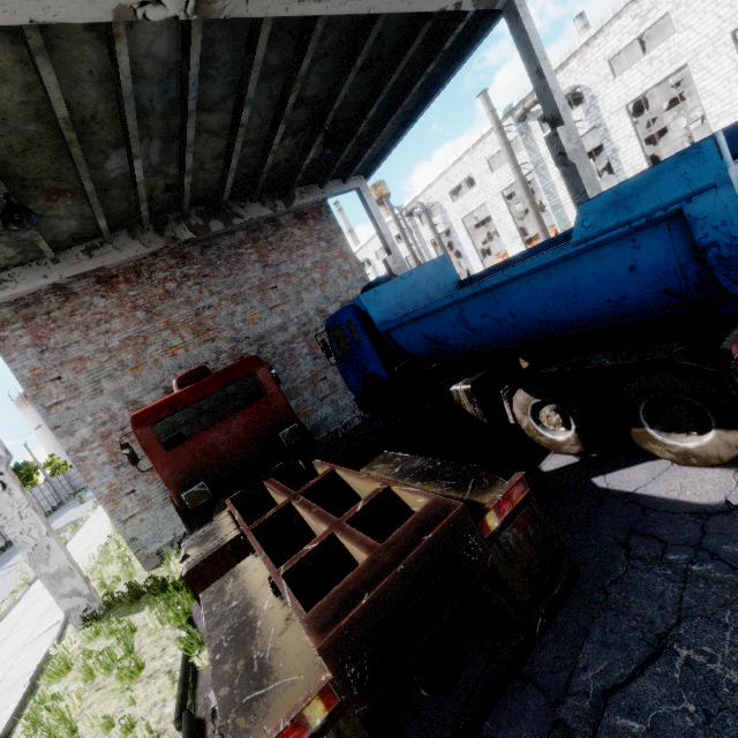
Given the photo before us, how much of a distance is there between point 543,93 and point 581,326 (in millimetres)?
5934

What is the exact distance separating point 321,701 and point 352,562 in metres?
1.26

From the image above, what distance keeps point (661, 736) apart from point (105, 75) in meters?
9.69

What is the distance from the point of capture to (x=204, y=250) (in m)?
11.5

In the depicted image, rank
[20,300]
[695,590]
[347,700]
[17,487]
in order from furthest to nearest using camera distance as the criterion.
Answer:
[20,300], [17,487], [695,590], [347,700]

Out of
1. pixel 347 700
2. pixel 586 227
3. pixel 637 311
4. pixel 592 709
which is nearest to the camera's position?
pixel 347 700

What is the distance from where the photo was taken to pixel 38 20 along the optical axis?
3.87 metres

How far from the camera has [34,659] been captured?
8273 mm

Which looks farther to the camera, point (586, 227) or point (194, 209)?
point (194, 209)

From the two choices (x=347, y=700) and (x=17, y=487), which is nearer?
(x=347, y=700)

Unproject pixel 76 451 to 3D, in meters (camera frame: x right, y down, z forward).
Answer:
(-7.53, 2.12, 9.51)

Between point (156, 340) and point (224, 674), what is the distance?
9.86 metres

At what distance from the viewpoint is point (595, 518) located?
428cm

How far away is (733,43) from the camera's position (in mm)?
16875

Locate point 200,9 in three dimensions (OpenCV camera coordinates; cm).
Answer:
(-211, -449, 461)

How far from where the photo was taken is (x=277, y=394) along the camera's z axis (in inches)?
322

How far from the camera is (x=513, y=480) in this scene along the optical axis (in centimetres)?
318

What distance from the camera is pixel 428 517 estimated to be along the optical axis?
9.61 feet

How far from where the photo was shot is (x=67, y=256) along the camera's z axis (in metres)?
9.27

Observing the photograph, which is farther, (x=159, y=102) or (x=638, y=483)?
(x=159, y=102)

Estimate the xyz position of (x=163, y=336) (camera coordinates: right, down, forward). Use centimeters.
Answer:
(-599, -96, 1073)

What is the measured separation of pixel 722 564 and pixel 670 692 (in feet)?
4.20

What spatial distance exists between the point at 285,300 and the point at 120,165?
18.8 ft
